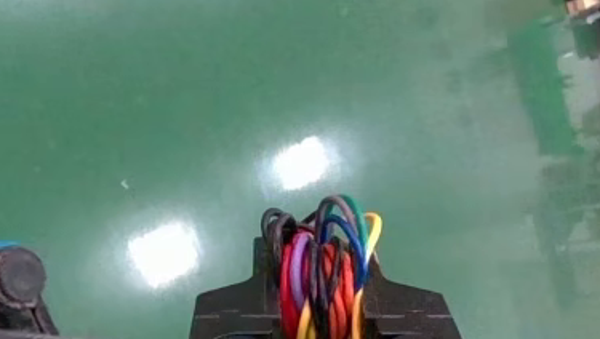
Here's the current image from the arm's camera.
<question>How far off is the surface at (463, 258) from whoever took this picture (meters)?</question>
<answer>Depth: 3.15 meters.</answer>
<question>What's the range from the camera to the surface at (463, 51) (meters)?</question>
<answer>The depth is 3.54 meters.</answer>
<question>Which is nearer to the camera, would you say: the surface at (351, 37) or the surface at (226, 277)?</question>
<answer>The surface at (226, 277), it seems.</answer>
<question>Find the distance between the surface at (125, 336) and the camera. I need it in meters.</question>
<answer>About 1.47 meters from the camera.</answer>
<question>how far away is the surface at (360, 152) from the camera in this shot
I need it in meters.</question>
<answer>The surface at (360, 152) sits about 2.50 meters away.</answer>
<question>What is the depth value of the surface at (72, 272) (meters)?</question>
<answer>Roughly 1.39 meters.</answer>
